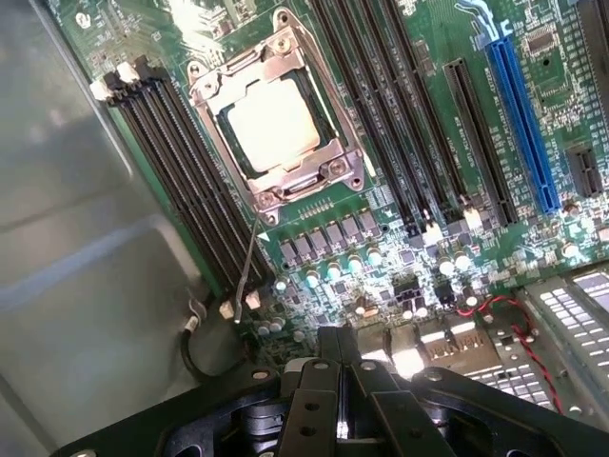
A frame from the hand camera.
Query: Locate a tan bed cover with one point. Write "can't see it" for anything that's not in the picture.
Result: can't see it
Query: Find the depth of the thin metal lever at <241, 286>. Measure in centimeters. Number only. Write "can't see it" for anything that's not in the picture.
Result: 23.3
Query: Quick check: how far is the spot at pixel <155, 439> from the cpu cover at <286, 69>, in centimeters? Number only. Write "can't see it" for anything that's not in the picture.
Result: 17.2
